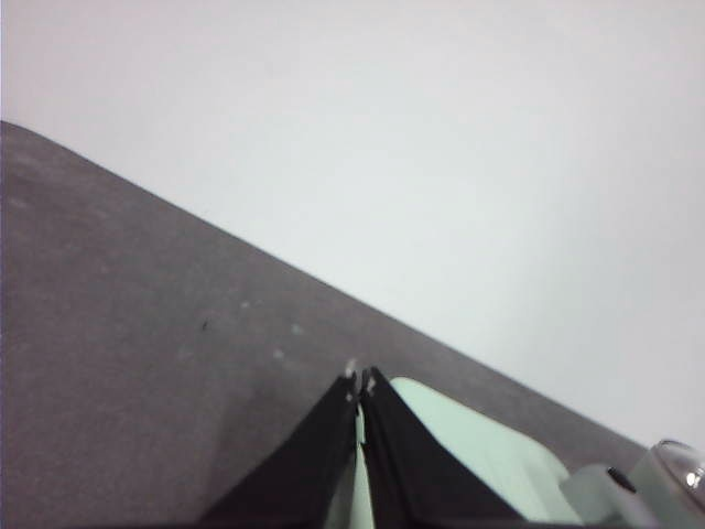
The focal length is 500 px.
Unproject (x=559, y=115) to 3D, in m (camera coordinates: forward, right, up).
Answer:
(0.704, 0.277, 0.210)

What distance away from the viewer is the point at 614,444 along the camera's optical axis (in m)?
0.828

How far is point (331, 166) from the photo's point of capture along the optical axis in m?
0.706

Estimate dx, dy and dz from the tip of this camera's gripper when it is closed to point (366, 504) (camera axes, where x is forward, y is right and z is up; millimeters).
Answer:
(144, 2, -97)

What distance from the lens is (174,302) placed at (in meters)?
0.478

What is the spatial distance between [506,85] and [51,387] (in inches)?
24.75

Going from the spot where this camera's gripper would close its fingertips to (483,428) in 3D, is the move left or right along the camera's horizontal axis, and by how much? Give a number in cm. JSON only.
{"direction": "right", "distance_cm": 9.3}

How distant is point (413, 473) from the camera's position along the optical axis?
77 mm

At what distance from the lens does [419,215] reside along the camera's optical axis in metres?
0.740

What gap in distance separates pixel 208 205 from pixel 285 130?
154mm

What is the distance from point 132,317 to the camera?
1.379ft

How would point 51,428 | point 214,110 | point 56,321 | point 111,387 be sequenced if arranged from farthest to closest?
1. point 214,110
2. point 56,321
3. point 111,387
4. point 51,428

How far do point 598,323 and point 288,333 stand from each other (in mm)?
545

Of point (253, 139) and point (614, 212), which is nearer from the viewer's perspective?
point (253, 139)

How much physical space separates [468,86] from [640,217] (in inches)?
13.24

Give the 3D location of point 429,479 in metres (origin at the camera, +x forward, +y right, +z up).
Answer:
(0.075, 0.010, -0.032)

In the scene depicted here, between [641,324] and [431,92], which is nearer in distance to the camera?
[431,92]

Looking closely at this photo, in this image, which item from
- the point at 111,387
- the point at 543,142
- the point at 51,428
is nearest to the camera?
the point at 51,428

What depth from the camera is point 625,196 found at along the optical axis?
0.751 metres

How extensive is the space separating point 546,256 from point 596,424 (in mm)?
332

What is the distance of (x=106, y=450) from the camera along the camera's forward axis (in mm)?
296

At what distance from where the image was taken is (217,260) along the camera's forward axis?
616 millimetres

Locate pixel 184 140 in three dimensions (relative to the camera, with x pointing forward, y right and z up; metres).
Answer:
(0.681, -0.239, 0.169)

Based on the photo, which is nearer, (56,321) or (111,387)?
(111,387)

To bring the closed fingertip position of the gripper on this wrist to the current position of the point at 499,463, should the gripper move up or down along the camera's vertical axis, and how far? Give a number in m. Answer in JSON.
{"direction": "down", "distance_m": 0.107}

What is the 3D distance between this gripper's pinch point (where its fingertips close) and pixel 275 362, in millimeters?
375

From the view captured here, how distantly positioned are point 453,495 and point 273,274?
2.023 ft
